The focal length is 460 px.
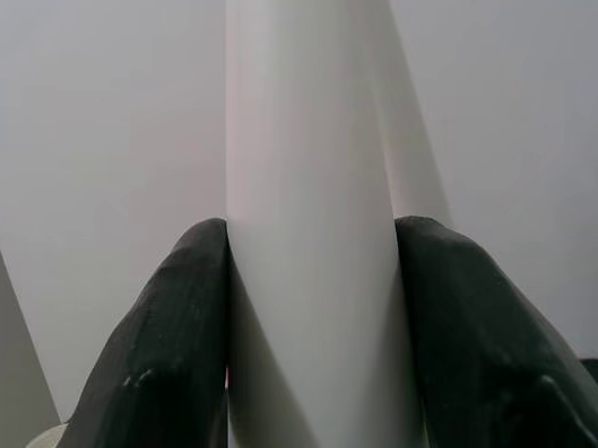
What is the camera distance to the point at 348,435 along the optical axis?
69 mm

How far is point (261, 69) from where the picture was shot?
0.084 meters

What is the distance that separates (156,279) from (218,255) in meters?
0.011

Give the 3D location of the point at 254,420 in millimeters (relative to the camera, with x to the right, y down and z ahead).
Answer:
(-7, 31, 75)

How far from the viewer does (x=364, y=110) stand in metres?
0.086

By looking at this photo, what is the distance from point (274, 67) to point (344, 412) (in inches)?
2.36

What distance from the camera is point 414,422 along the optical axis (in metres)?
0.076

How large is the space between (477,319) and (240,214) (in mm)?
42

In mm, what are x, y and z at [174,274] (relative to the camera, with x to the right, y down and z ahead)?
(-20, 8, 71)

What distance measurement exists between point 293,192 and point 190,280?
0.022 m

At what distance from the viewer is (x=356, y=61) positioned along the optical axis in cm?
8.8

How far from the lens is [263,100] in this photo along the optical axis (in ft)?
0.273

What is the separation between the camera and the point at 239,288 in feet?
0.258

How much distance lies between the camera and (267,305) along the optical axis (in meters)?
0.074

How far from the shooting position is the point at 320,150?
7.9cm

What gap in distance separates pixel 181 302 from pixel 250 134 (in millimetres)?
34

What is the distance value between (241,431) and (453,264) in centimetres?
4.4

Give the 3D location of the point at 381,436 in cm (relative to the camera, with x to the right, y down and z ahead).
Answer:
(1.2, 3.2, 7.1)
